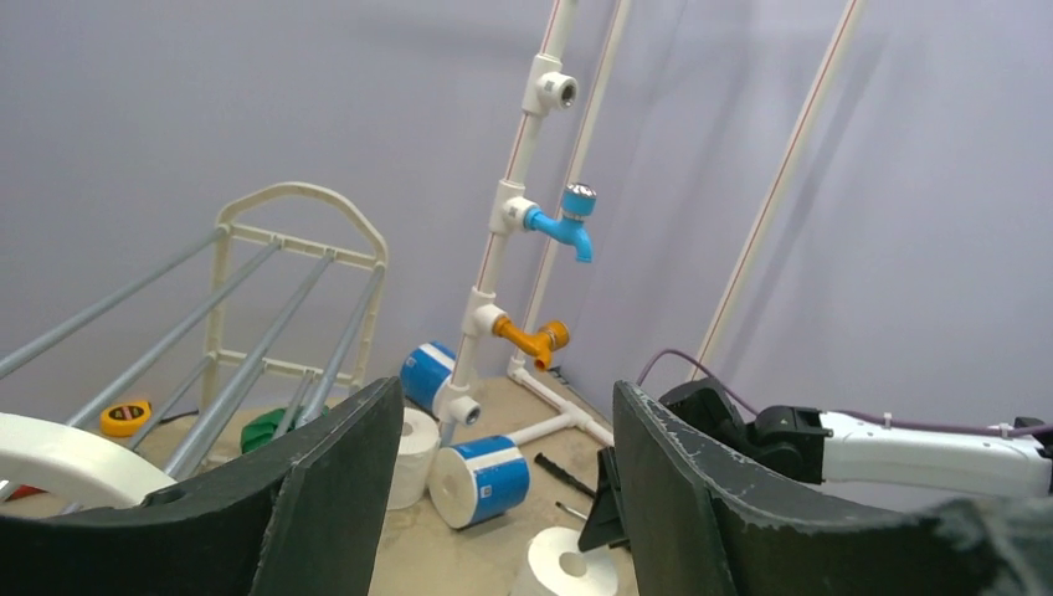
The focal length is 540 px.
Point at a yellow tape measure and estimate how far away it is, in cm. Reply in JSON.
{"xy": [122, 419], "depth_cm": 73.4}
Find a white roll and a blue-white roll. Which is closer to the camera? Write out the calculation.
White roll: at (564, 571), depth ≈ 63.3 cm
Blue-white roll: at (481, 471), depth ≈ 72.8 cm
Comparison: 63.3 < 72.8
Answer: white roll
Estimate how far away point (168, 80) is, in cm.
62.7
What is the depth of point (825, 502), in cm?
6.9
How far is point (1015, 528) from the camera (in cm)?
3.2
